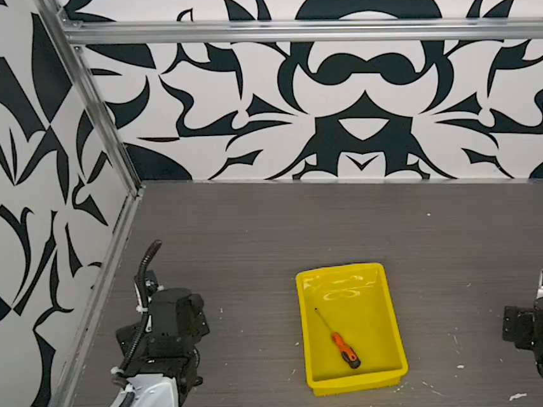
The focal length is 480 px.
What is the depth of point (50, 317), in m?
0.942
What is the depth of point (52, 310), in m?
0.955
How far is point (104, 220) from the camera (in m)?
1.162
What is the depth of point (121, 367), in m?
0.660
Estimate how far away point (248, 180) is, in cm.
126.5
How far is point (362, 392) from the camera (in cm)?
89.1
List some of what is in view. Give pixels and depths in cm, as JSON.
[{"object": "orange black screwdriver", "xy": [347, 356], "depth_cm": 91.3}, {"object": "yellow plastic bin", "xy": [353, 340], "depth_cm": 94.6}]
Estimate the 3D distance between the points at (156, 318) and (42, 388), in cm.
42.8
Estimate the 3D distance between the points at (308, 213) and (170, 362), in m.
0.675
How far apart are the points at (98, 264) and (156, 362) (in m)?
0.576
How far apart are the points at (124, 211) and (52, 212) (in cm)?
30.7
